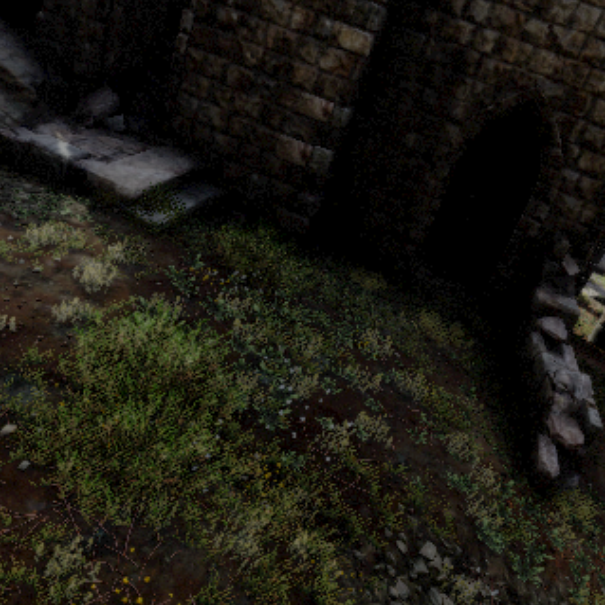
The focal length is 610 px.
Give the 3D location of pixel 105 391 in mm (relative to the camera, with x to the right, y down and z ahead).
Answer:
(-1784, 780, 5710)

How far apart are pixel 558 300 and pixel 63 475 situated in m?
8.44

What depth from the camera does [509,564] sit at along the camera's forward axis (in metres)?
6.58

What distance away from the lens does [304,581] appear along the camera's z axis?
16.7 ft

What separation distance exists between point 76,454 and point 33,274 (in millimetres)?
2892

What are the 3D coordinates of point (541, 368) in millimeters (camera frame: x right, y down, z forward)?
(3582, 952, 9050)

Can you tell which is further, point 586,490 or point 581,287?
point 581,287

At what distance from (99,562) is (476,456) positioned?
489 cm

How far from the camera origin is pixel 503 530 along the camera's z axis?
688 cm

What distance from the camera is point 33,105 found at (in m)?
10.3

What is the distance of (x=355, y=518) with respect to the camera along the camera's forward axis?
585 cm

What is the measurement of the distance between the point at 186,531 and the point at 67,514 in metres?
0.87

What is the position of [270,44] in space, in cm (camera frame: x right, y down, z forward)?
(-53, -435, 982)

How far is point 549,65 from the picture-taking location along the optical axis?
962 cm

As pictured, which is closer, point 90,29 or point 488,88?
point 488,88

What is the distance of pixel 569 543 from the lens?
288 inches

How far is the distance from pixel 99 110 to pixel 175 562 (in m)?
8.95

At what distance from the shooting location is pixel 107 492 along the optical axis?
438 centimetres

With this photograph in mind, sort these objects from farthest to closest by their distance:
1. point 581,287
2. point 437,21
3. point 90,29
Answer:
point 581,287 > point 90,29 > point 437,21

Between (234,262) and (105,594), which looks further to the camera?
(234,262)

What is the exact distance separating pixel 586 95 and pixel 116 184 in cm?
770

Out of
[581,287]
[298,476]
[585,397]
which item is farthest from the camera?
[581,287]

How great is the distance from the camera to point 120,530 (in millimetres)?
4583
